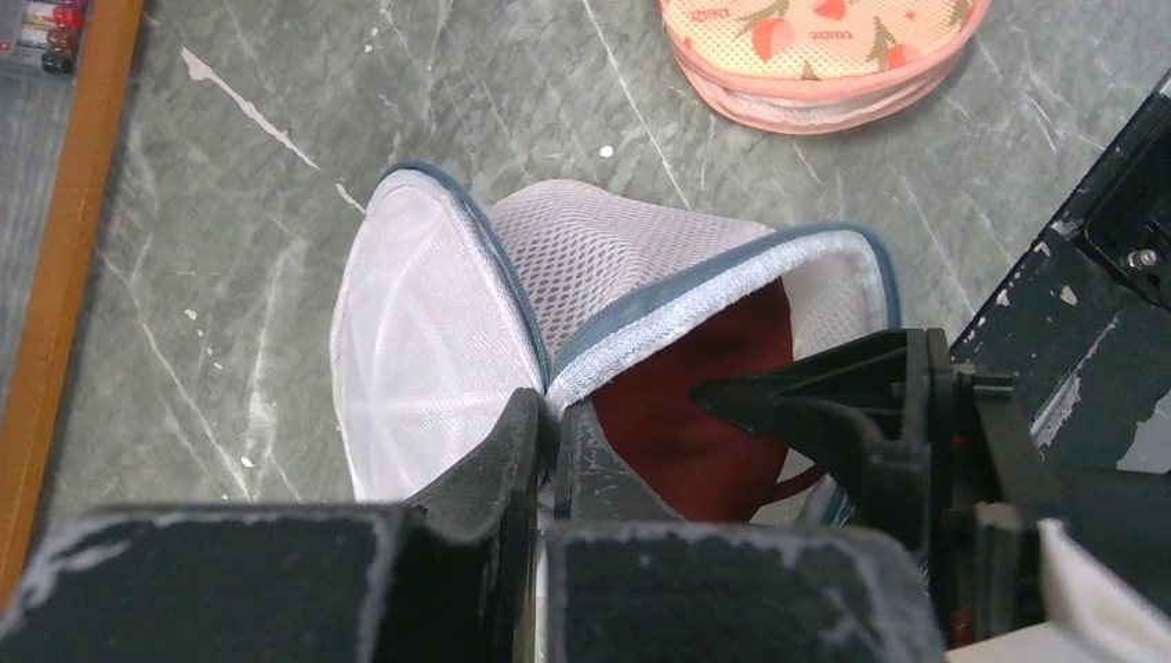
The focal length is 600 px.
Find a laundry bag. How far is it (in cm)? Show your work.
Location: (802, 65)
Edges: (681, 66), (952, 66)
Size in the image = 952 - 681 = 271 px
Real size ≈ 14.4 cm
Depth = focal length * real size / size in the image = 600 * 14.4 / 271 = 31.9 cm
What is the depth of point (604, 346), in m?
0.14
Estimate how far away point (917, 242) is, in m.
0.35
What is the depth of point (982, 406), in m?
0.16
